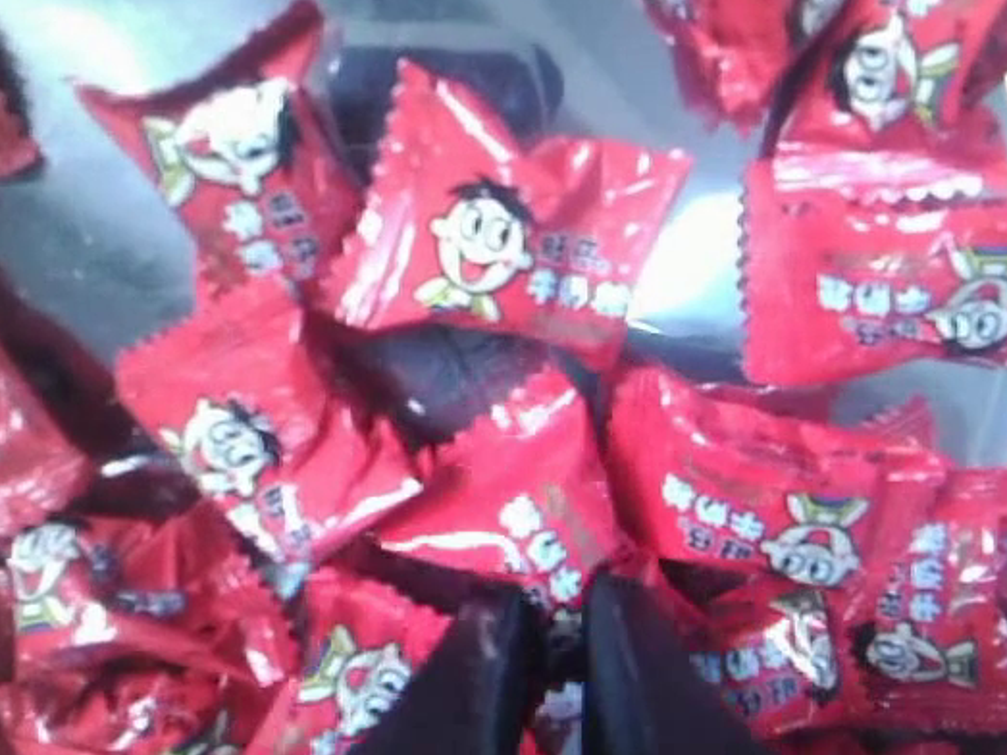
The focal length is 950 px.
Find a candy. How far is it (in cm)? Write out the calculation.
Position in the image: (486, 234)
Edges: (368, 190), (635, 279)
Span in pixels = √((635 − 368)² + (279 − 190)²) = 281 px
Physical span ≈ 3.3 cm
Depth = focal length × physical span ÷ span in pixels = 950 × 3.3 ÷ 281 = 11.2 cm
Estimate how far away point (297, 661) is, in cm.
12.0
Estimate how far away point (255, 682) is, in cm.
12.5
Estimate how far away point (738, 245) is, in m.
0.13
